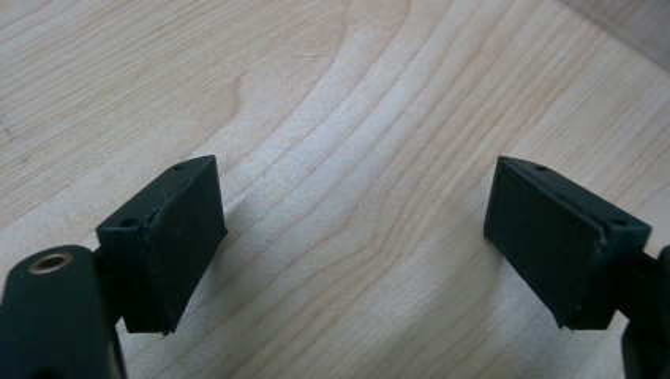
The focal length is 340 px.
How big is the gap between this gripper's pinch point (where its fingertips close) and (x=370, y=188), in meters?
0.008

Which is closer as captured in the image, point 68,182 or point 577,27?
point 68,182

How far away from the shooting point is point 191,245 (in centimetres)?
7.6

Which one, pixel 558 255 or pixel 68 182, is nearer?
pixel 558 255

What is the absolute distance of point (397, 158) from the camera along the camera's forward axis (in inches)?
4.43

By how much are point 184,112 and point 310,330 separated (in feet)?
0.272

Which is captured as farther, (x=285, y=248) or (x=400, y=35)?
(x=400, y=35)

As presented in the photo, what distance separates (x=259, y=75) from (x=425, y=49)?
63 mm

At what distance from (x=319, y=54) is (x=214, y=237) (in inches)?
3.12

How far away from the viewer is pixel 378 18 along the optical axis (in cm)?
13.6

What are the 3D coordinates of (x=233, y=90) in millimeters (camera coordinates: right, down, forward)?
(-36, -35, 122)

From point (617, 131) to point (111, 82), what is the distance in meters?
0.179

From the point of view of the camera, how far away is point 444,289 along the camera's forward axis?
97mm

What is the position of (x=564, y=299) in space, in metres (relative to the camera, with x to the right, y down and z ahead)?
(0.045, 0.021, 0.067)

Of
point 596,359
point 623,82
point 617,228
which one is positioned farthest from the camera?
point 623,82

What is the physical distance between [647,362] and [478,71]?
101mm

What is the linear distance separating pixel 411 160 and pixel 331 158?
0.026 meters

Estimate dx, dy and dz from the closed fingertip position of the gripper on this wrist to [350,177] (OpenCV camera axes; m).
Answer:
(0.000, 0.001, 0.002)

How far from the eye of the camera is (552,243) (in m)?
0.069

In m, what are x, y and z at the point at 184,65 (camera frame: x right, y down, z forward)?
(-0.056, -0.046, 0.125)

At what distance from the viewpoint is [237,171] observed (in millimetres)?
110

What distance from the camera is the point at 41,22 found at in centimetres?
13.2

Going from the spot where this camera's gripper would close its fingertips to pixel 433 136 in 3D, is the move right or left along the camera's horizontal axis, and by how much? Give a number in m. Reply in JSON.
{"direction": "right", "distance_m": 0.029}

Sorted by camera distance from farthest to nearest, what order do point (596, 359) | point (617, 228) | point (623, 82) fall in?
point (623, 82)
point (596, 359)
point (617, 228)

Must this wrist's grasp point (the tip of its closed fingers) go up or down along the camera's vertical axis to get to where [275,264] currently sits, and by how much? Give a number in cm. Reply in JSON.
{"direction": "down", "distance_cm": 2.6}

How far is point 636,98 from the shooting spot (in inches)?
4.86

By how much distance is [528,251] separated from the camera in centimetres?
7.7
